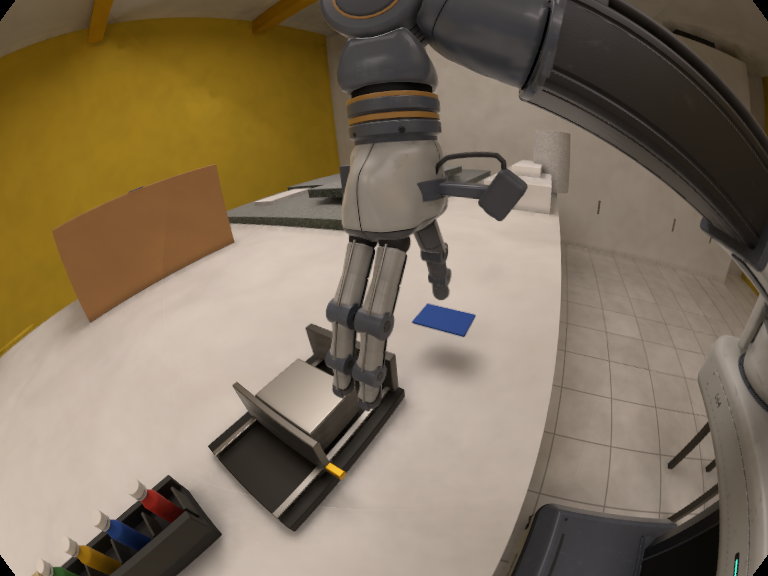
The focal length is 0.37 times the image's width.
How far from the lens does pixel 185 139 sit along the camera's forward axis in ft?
7.619

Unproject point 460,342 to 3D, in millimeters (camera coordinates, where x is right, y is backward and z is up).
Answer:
(139, -494, -99)

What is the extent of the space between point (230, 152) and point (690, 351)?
4.903 metres

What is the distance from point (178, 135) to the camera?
7.324ft

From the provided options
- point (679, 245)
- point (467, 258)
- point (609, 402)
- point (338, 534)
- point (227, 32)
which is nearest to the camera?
point (338, 534)

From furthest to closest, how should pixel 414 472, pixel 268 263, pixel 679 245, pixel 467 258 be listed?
pixel 679 245 → pixel 268 263 → pixel 467 258 → pixel 414 472

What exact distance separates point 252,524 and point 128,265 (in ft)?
3.629

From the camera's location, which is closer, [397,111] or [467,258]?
[397,111]

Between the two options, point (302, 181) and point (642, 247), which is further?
point (302, 181)

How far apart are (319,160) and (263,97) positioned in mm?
1432

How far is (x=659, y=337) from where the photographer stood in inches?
50.30

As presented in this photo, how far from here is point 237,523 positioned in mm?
223

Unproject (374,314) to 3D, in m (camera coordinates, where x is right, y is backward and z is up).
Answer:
(-0.005, -0.159, -0.015)

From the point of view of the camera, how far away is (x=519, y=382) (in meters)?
0.391

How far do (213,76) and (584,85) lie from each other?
394.9 cm

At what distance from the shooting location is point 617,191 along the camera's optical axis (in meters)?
2.167

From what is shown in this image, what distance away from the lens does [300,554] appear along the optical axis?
0.198m

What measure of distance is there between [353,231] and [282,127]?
165.87 inches

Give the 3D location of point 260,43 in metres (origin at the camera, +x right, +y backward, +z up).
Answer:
(-1.706, -2.584, 3.377)

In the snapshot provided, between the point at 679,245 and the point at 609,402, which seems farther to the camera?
the point at 679,245

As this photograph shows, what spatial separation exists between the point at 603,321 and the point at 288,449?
6.815 feet

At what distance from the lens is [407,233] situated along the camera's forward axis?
155 millimetres

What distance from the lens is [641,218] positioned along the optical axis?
6.909 feet
